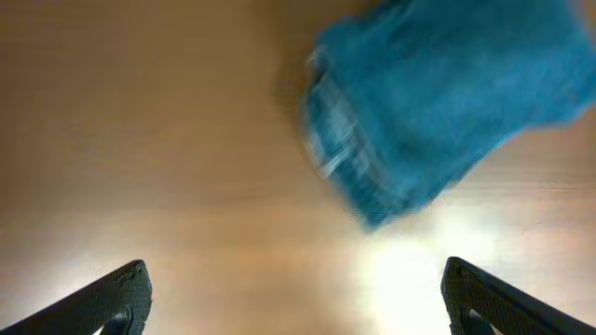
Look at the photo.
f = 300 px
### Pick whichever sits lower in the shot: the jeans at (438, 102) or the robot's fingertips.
the robot's fingertips

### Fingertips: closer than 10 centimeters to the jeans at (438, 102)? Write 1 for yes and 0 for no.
0

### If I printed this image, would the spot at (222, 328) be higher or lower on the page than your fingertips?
lower

